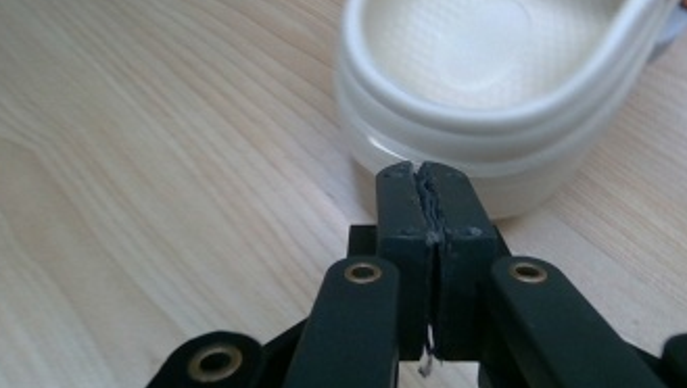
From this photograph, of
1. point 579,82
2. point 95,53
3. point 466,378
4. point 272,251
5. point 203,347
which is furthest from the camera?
point 95,53

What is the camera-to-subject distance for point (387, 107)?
0.107 m

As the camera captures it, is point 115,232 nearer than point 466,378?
No

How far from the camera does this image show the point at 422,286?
0.257ft

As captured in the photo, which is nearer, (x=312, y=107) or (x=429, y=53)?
(x=429, y=53)

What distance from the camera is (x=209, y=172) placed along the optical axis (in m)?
0.182

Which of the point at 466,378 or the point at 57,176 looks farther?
the point at 57,176

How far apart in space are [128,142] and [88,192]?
0.97 inches

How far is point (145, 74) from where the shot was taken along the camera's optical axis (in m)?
0.207

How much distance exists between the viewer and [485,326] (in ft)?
0.248

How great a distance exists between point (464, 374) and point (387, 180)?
3.15 inches

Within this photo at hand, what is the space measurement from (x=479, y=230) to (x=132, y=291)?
136 mm

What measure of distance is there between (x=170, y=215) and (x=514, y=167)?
0.419 feet

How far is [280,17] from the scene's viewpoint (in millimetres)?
211

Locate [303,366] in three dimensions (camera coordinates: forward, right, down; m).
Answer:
(0.055, -0.005, 0.020)

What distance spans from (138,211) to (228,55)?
7.8cm

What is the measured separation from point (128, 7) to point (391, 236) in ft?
0.691

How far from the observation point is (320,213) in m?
0.169

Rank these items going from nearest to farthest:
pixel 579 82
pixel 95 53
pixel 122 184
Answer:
pixel 579 82 < pixel 122 184 < pixel 95 53

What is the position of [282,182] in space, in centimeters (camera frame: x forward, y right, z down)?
(17.6, -2.3, -0.5)

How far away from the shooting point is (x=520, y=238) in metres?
0.155

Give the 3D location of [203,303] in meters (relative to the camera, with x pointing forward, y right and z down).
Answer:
(0.162, -0.048, 0.038)

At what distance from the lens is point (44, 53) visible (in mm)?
220
